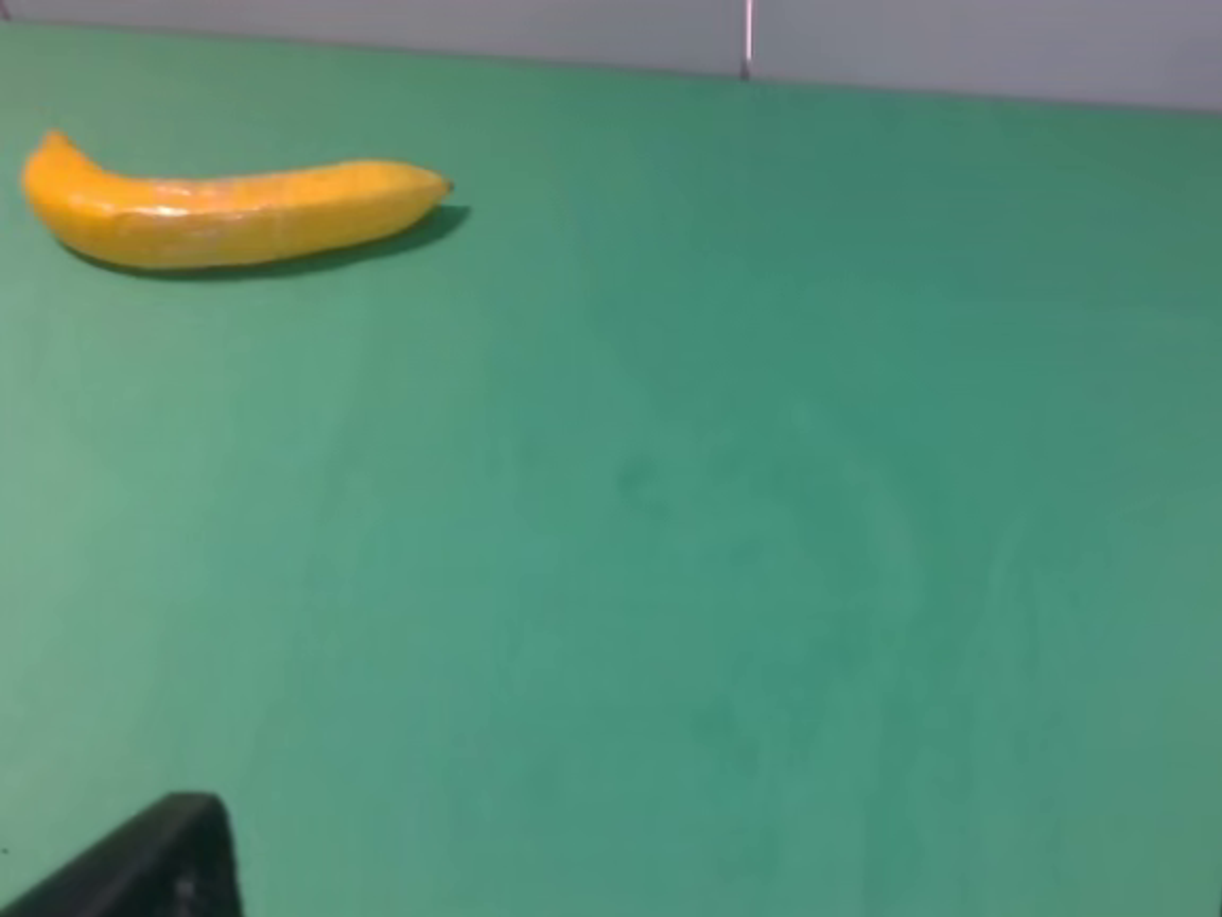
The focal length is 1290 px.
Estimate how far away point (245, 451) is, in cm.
49.7
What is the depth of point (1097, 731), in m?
0.419
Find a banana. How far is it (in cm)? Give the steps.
Pixel: (223, 213)
Edges: (27, 195), (407, 228)
Span in the image = sqrt((407 - 27)^2 + (228 - 195)^2) = 381 px
Real span ≈ 16.1 cm
Depth = focal length * real span / span in the image = 1290 * 16.1 / 381 = 54.5 cm
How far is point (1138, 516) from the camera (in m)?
0.481
